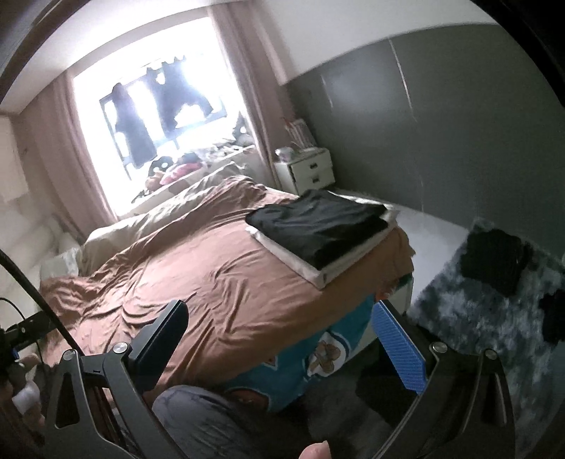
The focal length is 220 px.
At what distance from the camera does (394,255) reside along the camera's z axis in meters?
0.63

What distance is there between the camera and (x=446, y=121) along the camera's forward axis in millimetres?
892

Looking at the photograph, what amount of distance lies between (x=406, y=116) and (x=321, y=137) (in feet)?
3.01

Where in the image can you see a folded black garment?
(318,226)

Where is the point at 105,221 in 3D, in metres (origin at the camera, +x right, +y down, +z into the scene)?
(-1.509, -0.135, 1.532)

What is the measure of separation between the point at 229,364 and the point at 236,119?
2.41m

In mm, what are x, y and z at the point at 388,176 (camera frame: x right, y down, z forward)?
(912, -483, 1561)

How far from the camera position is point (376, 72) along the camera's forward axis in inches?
41.83

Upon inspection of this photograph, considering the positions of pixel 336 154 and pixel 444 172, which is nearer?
pixel 444 172

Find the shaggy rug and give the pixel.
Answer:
(477, 311)

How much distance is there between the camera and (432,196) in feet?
4.22

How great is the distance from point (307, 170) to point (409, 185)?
0.88 metres

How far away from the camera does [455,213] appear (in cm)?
118.1

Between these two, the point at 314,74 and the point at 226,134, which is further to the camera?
the point at 226,134

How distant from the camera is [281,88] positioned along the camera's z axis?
1.91m

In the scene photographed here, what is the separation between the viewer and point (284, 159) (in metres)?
1.86

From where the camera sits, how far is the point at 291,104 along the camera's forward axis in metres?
1.97

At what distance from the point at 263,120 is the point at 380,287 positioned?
1829 millimetres

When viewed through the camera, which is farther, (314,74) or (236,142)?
(236,142)
